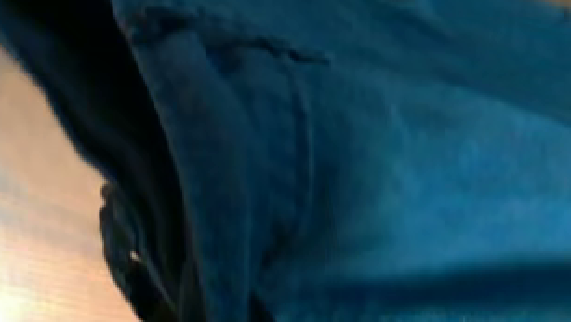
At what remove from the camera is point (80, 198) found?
310mm

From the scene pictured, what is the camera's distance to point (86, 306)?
319 millimetres

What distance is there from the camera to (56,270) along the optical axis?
308mm

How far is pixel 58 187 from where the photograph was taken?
11.89 inches

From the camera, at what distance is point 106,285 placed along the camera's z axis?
1.066ft

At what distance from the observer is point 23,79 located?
28.3 cm

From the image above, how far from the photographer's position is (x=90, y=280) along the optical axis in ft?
1.046

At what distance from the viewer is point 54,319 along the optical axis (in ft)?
1.019
